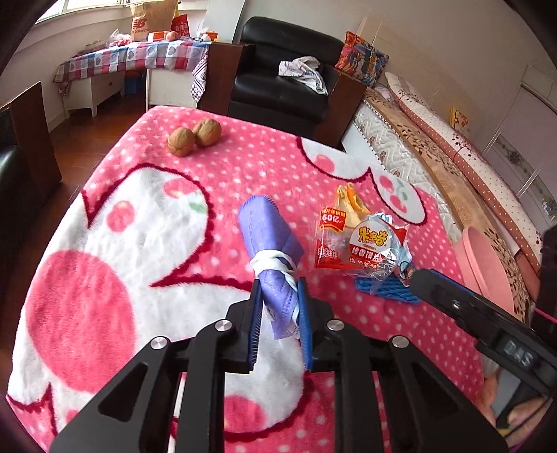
**I'd like the distance from the camera to the spot at (205, 145).**
23.7cm

**Distance of the spot at (129, 263) from the lens?**
13.3cm

**What's the as-the-crow-flies distance from the spot at (133, 90) to the spot at (227, 351)?**
212.7cm

**which is deeper the spot at (133, 90) or the spot at (227, 351)**
the spot at (133, 90)

**How far away does the spot at (154, 240) sit from the point where this was shot?**
15.2cm

